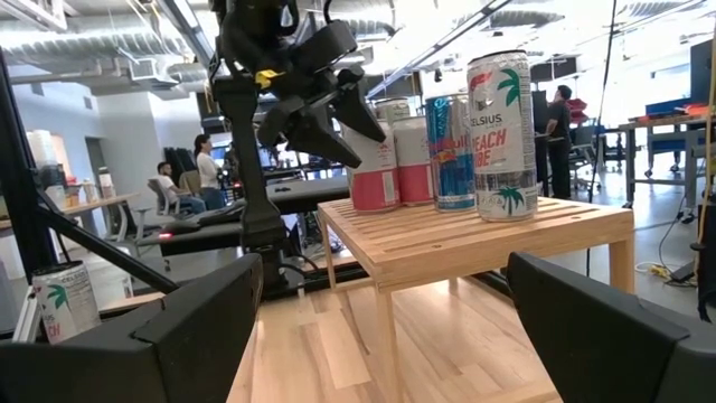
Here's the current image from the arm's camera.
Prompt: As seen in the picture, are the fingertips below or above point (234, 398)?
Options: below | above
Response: above

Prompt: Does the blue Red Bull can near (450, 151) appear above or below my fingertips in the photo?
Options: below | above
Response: above

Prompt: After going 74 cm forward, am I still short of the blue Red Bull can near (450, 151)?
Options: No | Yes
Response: No

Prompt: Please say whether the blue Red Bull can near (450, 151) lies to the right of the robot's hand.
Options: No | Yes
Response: Yes

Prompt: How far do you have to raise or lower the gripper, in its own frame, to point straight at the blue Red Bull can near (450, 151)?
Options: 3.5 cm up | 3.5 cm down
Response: 3.5 cm down

